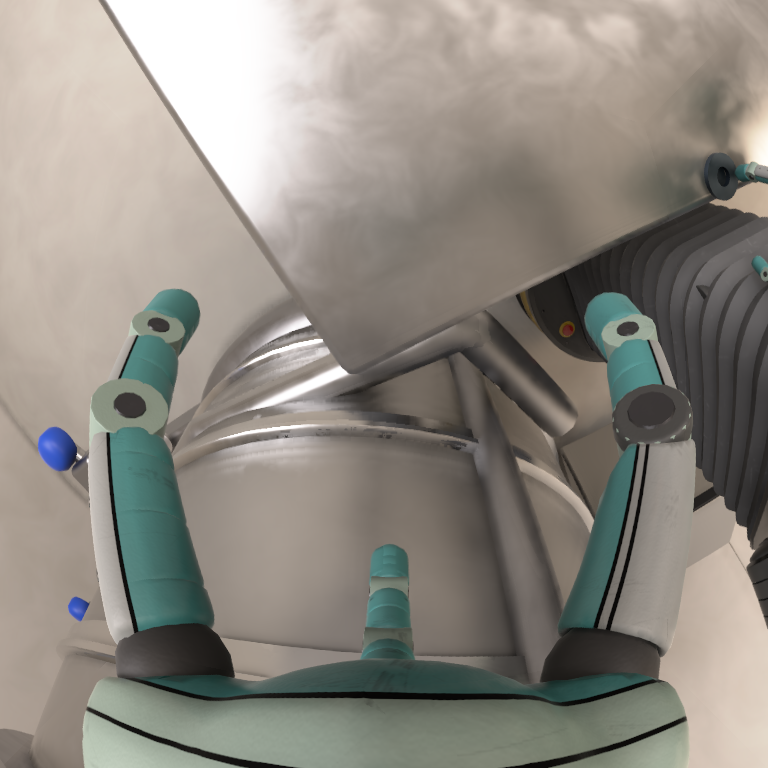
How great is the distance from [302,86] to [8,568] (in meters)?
2.417

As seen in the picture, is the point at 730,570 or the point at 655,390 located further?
the point at 730,570

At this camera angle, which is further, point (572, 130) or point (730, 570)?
point (730, 570)

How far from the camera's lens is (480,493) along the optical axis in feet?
1.743

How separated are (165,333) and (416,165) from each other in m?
0.262

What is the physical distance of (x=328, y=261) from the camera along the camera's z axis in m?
0.320

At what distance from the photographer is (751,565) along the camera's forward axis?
22.1cm

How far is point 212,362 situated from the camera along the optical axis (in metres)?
1.330

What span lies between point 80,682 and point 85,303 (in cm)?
143.6

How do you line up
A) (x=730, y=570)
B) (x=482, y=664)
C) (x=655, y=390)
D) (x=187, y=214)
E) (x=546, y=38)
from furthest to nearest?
(x=730, y=570), (x=187, y=214), (x=482, y=664), (x=546, y=38), (x=655, y=390)

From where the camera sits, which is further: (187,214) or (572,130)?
(187,214)

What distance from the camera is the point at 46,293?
1.172 metres

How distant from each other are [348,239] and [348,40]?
0.583 ft

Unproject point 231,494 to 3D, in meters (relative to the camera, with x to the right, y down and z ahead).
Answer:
(-0.218, 0.158, 0.504)

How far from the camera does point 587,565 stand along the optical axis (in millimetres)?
52

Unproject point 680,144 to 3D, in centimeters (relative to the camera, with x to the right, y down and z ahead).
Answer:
(28.6, -23.1, 24.0)

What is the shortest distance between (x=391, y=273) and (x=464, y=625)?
1.169ft

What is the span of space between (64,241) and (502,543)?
1717mm

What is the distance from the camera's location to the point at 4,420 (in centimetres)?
146.3

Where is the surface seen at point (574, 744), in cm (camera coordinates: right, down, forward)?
(1.7, 3.1, 2.0)

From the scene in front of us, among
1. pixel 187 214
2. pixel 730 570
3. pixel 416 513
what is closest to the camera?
pixel 416 513

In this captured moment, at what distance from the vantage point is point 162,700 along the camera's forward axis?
0.092 ft

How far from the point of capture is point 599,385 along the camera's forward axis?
4.409 ft
